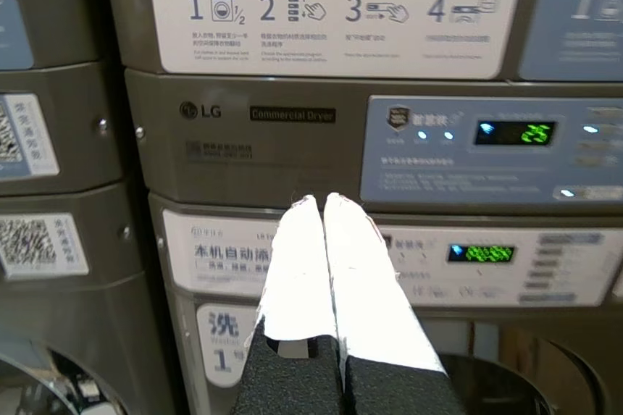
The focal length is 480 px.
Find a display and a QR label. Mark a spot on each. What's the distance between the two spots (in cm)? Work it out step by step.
Display: at (498, 132), depth: about 42.3 cm
QR label: at (38, 243), depth: about 54.5 cm
Difference across the image: about 48.3 cm
Depth difference = 54.5 - 42.3 = 12.2 cm
Total distance = sqrt(difference across the image^2 + depth difference^2) = sqrt(48.3^2 + 12.2^2) = 49.8 cm
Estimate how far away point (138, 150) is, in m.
0.537
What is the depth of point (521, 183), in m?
0.450
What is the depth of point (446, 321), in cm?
56.1
